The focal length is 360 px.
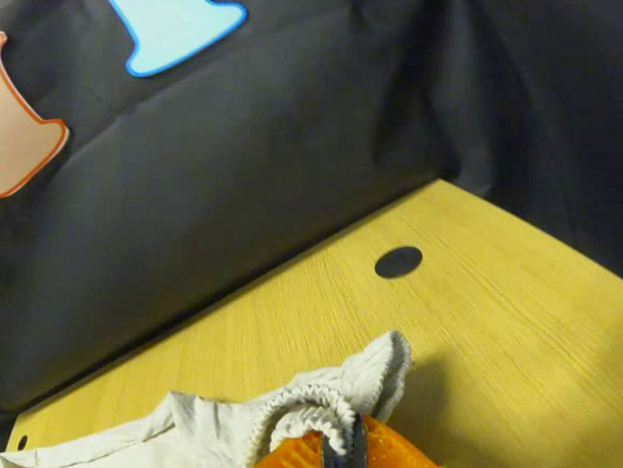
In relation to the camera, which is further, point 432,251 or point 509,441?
point 432,251

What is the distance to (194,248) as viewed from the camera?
1.476ft

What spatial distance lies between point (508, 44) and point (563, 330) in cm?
49.2

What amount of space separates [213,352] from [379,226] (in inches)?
11.11

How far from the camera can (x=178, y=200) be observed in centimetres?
42.2

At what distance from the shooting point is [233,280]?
0.491 metres

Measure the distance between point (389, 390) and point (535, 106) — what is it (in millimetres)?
544

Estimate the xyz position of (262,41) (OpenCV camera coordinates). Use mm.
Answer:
(-66, -276, 376)

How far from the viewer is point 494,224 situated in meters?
0.349

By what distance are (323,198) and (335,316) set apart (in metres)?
0.188

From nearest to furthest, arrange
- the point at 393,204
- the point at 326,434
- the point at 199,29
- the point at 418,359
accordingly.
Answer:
the point at 326,434 < the point at 418,359 < the point at 199,29 < the point at 393,204

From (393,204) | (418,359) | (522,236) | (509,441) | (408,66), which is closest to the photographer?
(509,441)

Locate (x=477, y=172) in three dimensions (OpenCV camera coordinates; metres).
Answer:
(0.256, -0.115, 0.495)

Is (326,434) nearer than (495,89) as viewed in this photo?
Yes

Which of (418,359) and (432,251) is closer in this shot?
(418,359)

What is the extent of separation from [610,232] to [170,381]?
0.732m

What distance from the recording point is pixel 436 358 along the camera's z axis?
24.5 cm

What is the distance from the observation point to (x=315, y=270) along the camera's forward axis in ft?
1.461

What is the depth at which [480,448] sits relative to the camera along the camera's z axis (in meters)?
0.162

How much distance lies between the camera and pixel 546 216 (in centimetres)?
53.6

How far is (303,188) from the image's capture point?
1.484 feet

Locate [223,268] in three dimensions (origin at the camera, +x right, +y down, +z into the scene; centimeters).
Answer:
(-12.3, 5.2, 47.4)

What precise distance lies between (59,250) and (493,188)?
0.665 meters
